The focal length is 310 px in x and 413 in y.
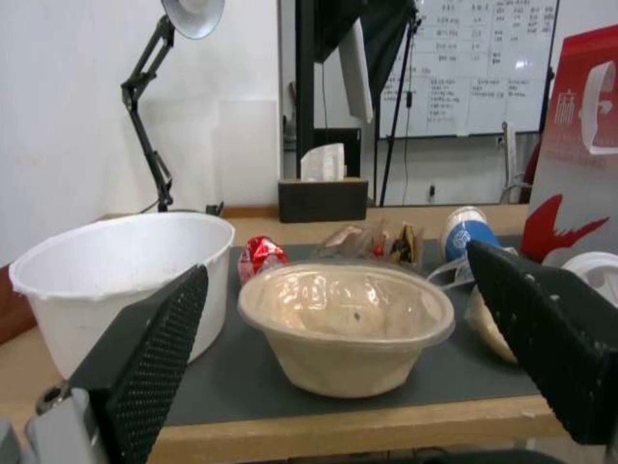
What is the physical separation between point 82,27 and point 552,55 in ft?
10.93

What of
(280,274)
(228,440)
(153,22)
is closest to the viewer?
(228,440)

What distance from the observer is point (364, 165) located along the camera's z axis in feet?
9.47

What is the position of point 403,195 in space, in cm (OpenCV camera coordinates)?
(93.3, -30.5, 312.2)

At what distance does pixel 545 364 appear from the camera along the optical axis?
0.09m

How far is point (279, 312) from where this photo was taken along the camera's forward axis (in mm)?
337

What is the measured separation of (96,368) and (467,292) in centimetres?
49.3

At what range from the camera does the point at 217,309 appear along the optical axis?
368 mm

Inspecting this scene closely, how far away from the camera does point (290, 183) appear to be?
0.78 meters

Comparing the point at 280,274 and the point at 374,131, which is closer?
the point at 280,274

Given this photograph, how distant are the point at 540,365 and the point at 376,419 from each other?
0.21m

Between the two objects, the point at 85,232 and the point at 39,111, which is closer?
the point at 85,232

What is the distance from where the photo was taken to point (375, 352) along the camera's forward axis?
0.817 ft

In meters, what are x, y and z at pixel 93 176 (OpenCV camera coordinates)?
(-0.593, -0.122, 0.845)

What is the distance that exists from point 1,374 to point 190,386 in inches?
8.36

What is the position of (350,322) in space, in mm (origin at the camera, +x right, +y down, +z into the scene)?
(46, 73, 356)

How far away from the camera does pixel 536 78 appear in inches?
106.52

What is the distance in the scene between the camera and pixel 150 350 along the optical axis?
7.9 centimetres

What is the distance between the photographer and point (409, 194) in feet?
10.26

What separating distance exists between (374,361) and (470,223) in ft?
1.07

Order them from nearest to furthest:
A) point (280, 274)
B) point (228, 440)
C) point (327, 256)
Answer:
point (228, 440) → point (280, 274) → point (327, 256)

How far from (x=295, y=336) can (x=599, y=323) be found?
20.0cm

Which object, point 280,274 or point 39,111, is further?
point 39,111
